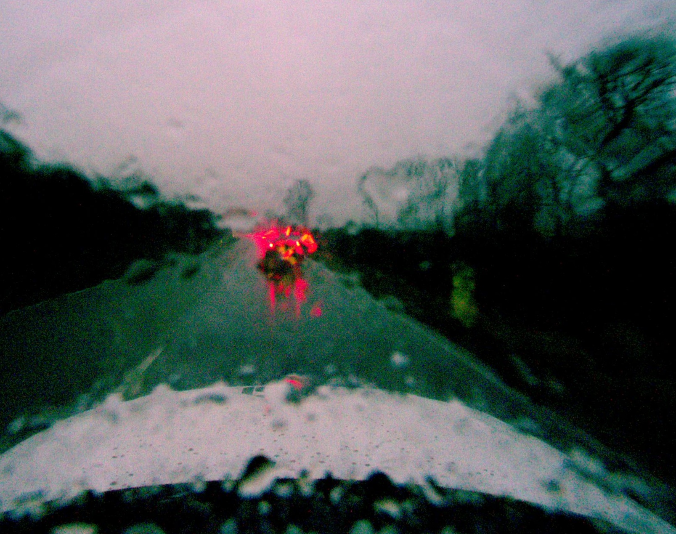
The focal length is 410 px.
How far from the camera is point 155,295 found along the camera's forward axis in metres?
9.71

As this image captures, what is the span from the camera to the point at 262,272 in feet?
54.7

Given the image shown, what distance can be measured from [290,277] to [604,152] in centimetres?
3414

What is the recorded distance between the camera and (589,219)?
70.2ft

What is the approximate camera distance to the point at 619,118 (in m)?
28.1

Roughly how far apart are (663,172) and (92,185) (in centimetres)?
3431

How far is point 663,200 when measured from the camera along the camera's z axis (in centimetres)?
2869

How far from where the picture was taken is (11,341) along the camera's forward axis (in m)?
5.39

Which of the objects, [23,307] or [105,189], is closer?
[23,307]

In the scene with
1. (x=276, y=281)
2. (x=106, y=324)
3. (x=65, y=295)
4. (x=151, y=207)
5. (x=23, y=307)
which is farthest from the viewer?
(x=151, y=207)

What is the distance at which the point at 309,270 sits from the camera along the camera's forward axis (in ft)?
55.0

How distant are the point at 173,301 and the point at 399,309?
495 cm

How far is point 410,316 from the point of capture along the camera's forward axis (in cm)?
817

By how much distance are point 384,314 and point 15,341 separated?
244 inches

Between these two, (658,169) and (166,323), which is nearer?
(166,323)

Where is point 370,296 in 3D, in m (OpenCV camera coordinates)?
(0.67, 0.66, 9.91)

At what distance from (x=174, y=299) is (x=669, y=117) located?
112 ft

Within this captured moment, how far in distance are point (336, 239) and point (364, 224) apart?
881 centimetres

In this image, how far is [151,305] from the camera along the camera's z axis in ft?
27.4

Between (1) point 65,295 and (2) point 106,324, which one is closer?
(2) point 106,324

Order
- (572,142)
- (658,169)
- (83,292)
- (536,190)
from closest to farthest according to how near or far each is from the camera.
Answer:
1. (83,292)
2. (658,169)
3. (572,142)
4. (536,190)

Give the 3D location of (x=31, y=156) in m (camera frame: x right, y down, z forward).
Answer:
(-13.05, -4.58, 15.16)

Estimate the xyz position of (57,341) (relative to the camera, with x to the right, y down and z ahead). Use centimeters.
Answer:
(-414, 110, 552)
